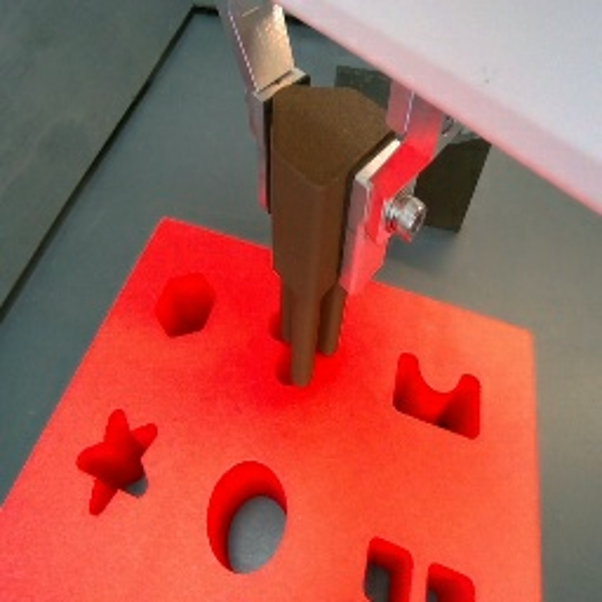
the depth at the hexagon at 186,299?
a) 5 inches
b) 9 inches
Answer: b) 9 inches
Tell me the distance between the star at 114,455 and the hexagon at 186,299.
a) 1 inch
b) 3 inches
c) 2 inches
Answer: b) 3 inches
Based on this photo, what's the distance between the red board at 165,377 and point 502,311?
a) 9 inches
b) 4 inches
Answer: a) 9 inches
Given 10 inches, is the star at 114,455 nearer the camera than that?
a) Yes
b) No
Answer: a) Yes
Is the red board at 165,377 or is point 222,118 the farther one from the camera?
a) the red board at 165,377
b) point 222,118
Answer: b) point 222,118
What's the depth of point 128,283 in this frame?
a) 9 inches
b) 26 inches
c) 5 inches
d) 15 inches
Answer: a) 9 inches
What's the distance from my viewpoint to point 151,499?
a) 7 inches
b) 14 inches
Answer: a) 7 inches
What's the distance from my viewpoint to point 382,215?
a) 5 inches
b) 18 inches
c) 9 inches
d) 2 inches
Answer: a) 5 inches
